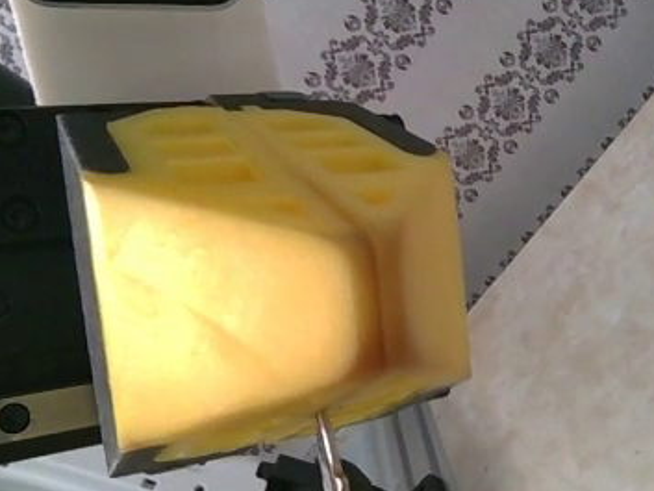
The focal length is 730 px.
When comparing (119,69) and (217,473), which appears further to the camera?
(217,473)

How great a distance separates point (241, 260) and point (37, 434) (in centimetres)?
9.1

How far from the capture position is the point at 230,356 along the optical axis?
0.079 m

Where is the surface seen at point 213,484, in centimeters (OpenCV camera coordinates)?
(-6.6, 14.0, 42.5)

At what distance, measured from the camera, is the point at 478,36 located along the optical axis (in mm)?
659

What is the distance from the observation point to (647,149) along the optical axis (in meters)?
0.568

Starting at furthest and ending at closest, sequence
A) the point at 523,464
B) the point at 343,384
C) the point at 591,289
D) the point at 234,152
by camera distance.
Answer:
the point at 591,289 → the point at 523,464 → the point at 234,152 → the point at 343,384

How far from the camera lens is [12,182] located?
0.446ft

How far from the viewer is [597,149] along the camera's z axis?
2.294ft

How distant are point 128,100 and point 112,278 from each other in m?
0.077

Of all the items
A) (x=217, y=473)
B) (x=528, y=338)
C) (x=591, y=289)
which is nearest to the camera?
(x=217, y=473)

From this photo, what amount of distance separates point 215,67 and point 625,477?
1.167ft

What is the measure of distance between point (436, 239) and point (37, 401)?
0.096 meters

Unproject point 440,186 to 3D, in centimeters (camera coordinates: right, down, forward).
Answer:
(1.5, -0.8, 9.4)

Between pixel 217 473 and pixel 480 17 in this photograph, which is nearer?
pixel 217 473

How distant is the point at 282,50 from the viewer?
657 mm

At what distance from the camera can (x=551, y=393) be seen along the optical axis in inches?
19.72

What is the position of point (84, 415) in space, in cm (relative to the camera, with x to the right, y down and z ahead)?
(-4.9, 3.5, 15.0)

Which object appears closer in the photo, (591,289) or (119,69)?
(119,69)

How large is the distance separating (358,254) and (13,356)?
96 mm

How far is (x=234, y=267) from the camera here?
3.09 inches

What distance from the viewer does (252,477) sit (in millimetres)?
434

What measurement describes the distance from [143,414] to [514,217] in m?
0.671
